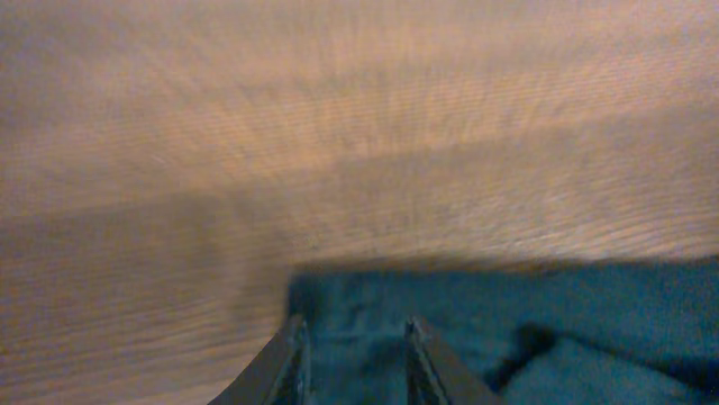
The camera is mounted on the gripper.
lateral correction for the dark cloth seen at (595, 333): right
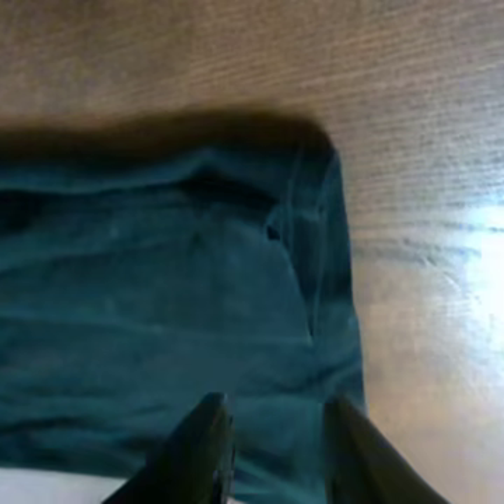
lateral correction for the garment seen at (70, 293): left
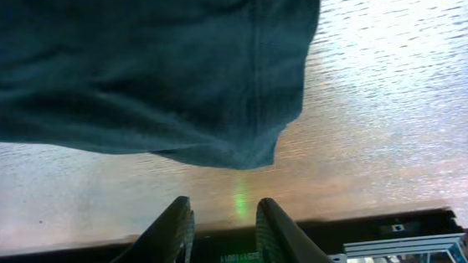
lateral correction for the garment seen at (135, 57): left
